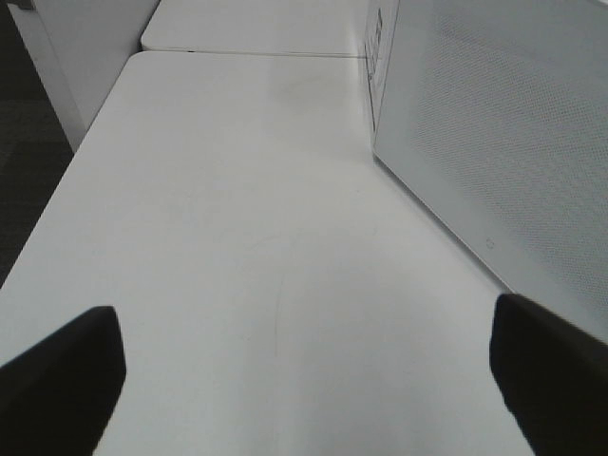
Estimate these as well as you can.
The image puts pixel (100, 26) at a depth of 59.3 centimetres.
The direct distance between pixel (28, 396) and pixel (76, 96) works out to 53.7 centimetres.
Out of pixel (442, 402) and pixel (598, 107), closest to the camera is pixel (598, 107).
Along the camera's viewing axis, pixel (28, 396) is 8.3 centimetres out.
